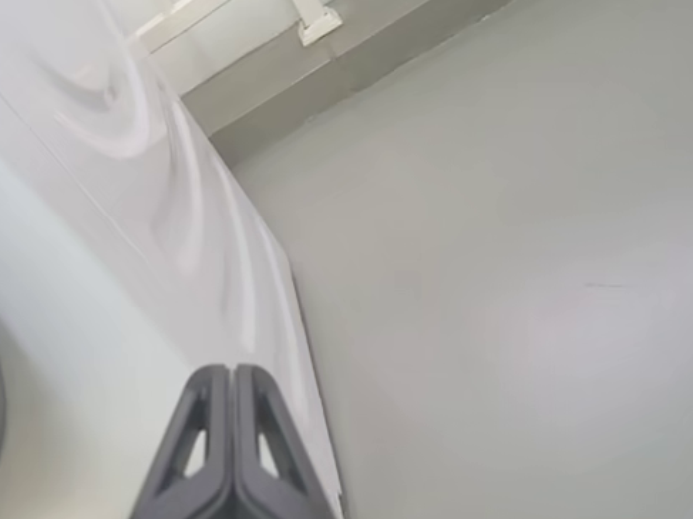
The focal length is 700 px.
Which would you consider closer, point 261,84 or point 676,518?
point 676,518

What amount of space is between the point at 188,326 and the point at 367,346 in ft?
1.100

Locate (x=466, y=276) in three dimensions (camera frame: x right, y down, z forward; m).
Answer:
(0.121, 0.020, 0.784)

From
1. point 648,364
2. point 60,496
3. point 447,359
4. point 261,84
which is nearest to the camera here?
point 60,496

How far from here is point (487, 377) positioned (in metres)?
0.672

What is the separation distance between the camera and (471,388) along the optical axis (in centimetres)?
66.9

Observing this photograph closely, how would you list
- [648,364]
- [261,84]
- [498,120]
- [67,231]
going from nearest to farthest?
[67,231] < [648,364] < [498,120] < [261,84]

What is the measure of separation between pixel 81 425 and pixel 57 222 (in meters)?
0.160

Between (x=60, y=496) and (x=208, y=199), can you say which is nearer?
(x=60, y=496)

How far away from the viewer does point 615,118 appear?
86.7 centimetres

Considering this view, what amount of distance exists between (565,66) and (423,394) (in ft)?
1.704

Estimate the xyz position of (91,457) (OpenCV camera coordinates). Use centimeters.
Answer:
(-18.1, 14.0, 46.3)

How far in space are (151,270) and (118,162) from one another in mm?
96

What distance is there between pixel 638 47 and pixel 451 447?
58.0cm

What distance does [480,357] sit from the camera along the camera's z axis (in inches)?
27.30

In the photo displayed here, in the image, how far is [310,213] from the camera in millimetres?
1014

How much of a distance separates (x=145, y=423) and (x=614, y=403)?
1.235ft

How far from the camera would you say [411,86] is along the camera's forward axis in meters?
1.137

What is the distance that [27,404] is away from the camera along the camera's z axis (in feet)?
1.396

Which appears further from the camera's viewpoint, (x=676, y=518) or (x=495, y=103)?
(x=495, y=103)

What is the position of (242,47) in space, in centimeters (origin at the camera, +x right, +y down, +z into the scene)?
(-19.9, -38.9, 131.1)

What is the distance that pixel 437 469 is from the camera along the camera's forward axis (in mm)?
619

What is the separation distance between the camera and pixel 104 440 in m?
0.458
